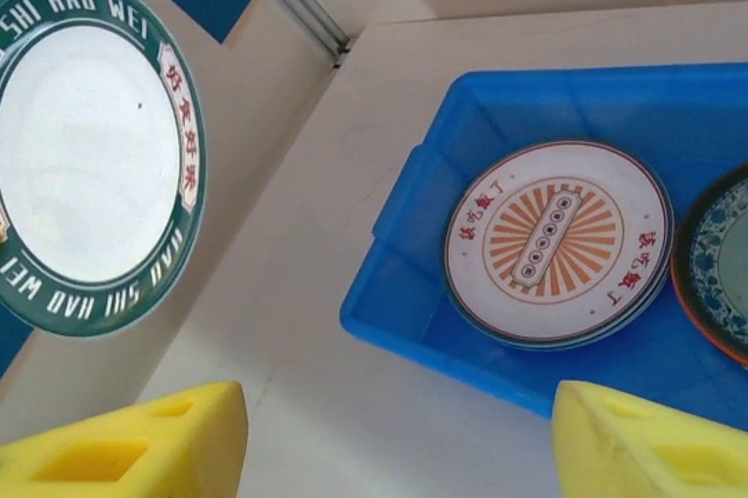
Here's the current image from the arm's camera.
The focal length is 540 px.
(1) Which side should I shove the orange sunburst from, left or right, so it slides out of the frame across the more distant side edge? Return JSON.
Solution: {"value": "right"}
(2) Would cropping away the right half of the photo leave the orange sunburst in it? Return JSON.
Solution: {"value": "no"}
